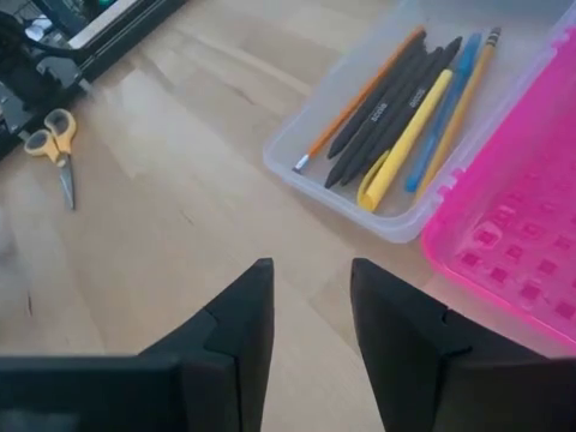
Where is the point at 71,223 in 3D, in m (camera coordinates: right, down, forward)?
(-0.222, 0.008, 0.392)

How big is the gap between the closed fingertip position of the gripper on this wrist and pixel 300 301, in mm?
153

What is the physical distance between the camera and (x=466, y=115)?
0.939 ft

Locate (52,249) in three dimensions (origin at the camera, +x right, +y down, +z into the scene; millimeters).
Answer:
(-236, 33, 382)

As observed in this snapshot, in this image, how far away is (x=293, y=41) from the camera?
1.364 ft

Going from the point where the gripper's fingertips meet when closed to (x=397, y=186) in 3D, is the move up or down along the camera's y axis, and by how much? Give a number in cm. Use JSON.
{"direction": "up", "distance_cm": 3.9}

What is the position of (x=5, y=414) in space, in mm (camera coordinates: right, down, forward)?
(-26, 18, 35)

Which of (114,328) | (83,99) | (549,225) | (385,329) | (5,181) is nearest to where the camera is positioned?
(385,329)

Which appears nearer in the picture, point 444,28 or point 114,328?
point 114,328

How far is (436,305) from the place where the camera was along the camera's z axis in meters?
0.076

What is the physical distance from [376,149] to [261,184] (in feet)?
0.323

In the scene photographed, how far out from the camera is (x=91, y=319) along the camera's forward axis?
0.316 m

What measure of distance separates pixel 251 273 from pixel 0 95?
634 millimetres

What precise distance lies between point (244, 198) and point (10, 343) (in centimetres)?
24.5

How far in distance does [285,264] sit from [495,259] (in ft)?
0.436

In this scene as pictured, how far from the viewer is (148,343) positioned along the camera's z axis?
0.931 ft

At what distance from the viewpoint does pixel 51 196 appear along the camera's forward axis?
0.433m

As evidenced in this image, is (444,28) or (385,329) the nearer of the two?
(385,329)

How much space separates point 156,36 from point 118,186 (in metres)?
0.267

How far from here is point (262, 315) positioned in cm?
7.7

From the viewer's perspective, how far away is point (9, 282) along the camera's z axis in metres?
0.380

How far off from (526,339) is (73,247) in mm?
374

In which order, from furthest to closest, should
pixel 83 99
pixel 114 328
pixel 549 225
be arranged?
pixel 83 99
pixel 114 328
pixel 549 225

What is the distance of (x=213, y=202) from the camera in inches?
13.26

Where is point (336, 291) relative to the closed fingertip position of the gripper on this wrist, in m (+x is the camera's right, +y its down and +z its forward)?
(0.023, 0.030, 0.143)

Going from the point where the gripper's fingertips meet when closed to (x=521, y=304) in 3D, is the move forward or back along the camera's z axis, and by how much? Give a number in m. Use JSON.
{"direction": "forward", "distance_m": 0.096}

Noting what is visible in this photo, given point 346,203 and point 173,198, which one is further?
point 173,198
